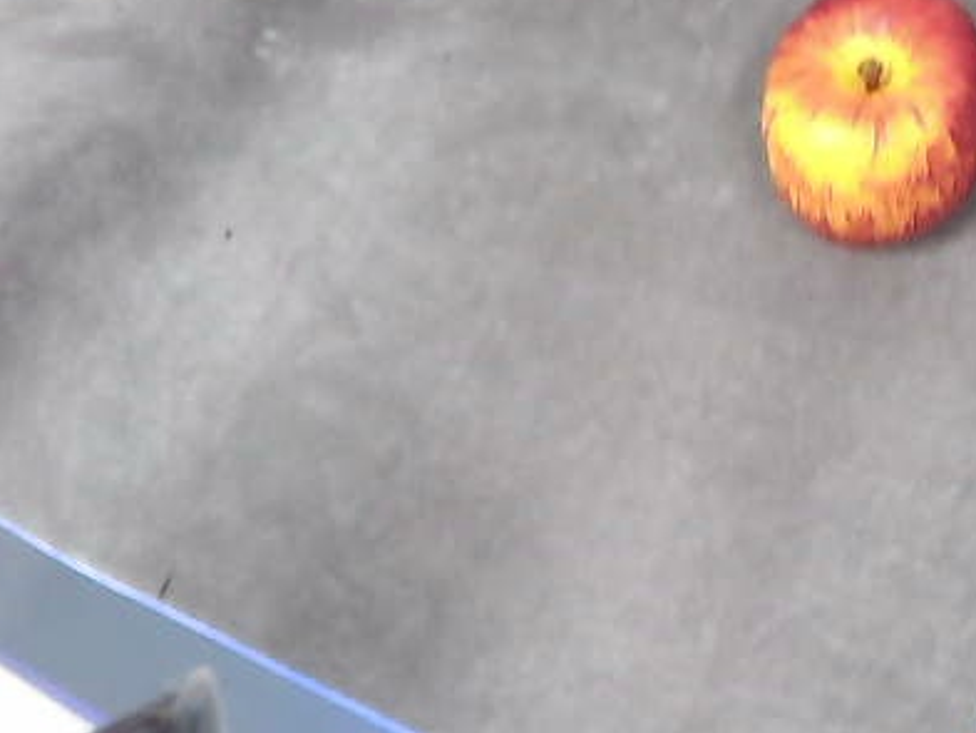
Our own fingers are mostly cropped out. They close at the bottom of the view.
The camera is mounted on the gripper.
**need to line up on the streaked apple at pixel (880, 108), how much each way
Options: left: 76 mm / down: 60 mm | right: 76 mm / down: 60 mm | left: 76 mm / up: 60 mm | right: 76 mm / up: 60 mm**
right: 76 mm / up: 60 mm

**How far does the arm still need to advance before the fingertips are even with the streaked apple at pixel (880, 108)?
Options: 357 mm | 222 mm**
222 mm

